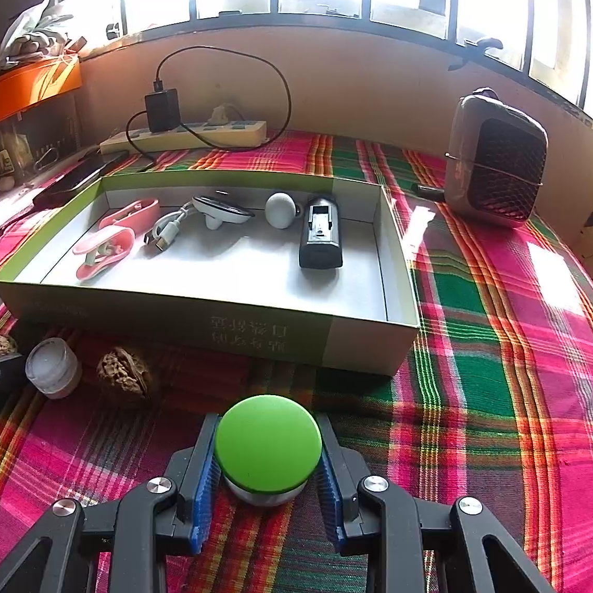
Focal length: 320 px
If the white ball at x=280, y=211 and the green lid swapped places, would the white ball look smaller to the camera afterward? no
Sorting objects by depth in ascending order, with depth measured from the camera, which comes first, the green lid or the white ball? the green lid
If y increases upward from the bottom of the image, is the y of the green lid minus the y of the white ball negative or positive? negative
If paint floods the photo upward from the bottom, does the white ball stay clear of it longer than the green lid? yes
